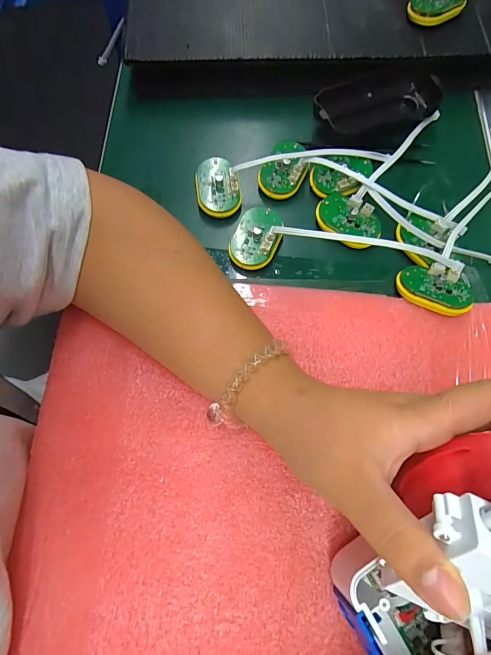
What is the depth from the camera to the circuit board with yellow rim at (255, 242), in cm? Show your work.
Edge pixels: (270, 208), (240, 268)
True size across the line of sight ≈ 5.3 cm
Size in pixels = √((270 − 240)² + (268 − 208)²) = 67 px
Focal length ≈ 350 px
Depth = focal length × true size / size in pixels = 350 × 5.3 / 67 = 27.7 cm
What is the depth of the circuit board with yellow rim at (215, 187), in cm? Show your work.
Edge pixels: (218, 156), (218, 219)
True size across the line of sight ≈ 5.2 cm
Size in pixels = 219 − 156 = 63 px
Depth = focal length × true size / size in pixels = 350 × 5.2 / 63 = 28.9 cm
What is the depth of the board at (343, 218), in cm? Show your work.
Edge pixels: (316, 221), (380, 221)
True size across the line of sight ≈ 5.2 cm
Size in pixels = 380 − 316 = 64 px
Depth = focal length × true size / size in pixels = 350 × 5.2 / 64 = 28.4 cm
